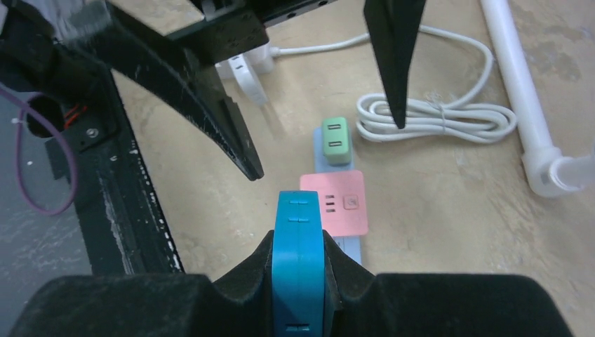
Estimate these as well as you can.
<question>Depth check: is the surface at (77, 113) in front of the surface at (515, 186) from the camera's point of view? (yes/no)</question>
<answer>No.</answer>
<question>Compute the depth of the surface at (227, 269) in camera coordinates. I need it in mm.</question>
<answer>~369 mm.</answer>
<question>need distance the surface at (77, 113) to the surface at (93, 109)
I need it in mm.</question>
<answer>~25 mm.</answer>
